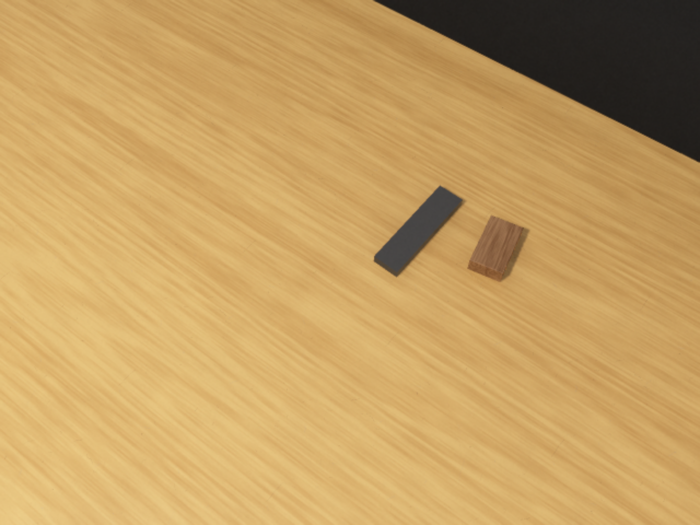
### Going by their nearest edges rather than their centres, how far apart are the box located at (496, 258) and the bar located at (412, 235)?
~3.8 cm.

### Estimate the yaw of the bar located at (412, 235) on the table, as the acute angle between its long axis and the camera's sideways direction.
~50 degrees.

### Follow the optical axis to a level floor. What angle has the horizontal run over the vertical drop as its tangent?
~30 degrees.

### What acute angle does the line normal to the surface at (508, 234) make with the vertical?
~0 degrees.

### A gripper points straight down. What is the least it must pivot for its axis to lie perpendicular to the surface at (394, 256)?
~0 degrees.

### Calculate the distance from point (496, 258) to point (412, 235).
~9.3 cm.

